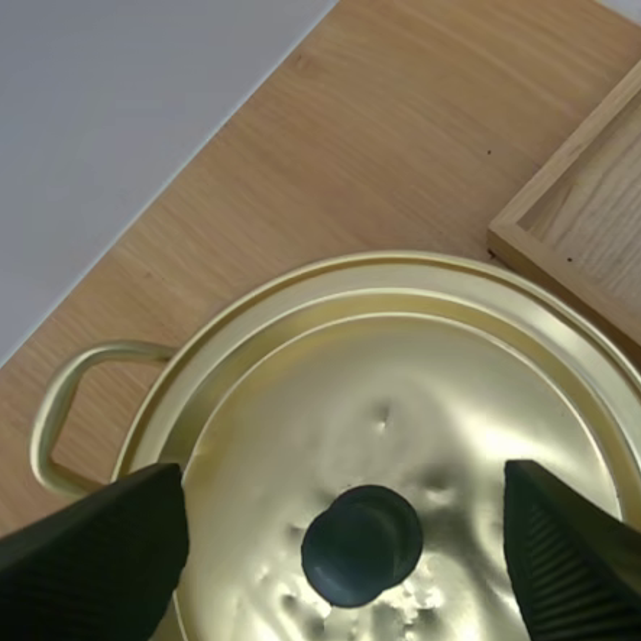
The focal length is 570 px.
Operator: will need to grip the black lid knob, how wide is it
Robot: From the image, the width of the black lid knob is estimated at 33 millimeters.
